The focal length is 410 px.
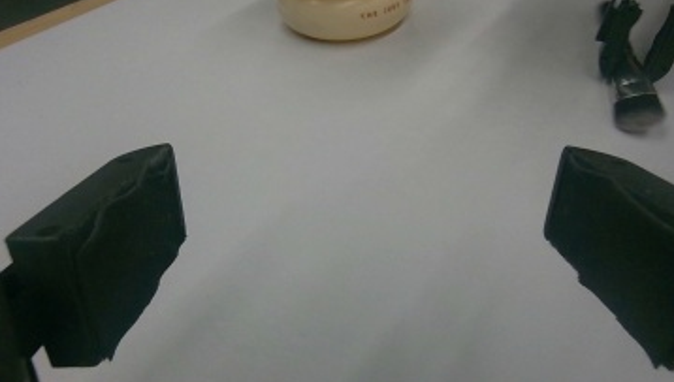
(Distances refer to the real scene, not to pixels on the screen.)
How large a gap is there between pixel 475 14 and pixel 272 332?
28.0cm

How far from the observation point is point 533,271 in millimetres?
164

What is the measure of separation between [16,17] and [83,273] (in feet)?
6.04

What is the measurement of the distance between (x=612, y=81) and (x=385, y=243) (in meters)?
0.17

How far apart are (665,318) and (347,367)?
0.10 metres

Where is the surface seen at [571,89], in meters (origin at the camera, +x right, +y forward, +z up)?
(0.140, 0.240, 0.061)

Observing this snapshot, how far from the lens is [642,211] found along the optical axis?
6.6cm

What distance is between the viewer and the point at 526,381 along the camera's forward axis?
13.7 centimetres

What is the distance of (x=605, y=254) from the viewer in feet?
0.25

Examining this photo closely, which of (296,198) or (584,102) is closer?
(296,198)

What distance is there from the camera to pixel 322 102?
0.820 ft

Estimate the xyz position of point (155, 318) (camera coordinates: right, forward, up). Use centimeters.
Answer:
(-7.2, 16.3, -5.1)

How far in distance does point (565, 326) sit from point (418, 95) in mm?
151

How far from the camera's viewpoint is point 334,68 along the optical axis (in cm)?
27.5

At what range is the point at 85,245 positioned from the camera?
0.217ft

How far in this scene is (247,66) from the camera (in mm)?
285

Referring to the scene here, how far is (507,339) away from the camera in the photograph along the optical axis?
0.480ft

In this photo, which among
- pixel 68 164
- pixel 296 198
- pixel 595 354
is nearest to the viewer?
pixel 595 354

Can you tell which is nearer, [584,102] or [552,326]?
[552,326]

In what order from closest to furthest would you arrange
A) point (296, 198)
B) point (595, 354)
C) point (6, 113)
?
1. point (595, 354)
2. point (296, 198)
3. point (6, 113)

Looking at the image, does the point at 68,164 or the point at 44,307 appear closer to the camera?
the point at 44,307

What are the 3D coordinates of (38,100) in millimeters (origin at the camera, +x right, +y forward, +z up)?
(-205, 277, 62)
